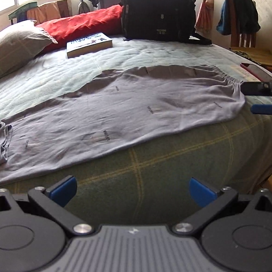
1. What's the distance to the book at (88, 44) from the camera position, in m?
Depth: 0.607 m.
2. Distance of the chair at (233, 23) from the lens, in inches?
Somewhere near 36.0 in.
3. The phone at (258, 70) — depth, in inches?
The camera is 17.1 in from the phone at (258, 70).
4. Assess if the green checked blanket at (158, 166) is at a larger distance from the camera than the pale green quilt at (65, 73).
No.
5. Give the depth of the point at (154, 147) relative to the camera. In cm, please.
The depth is 22.3 cm.
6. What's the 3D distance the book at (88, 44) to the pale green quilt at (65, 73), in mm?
The distance is about 260 mm.
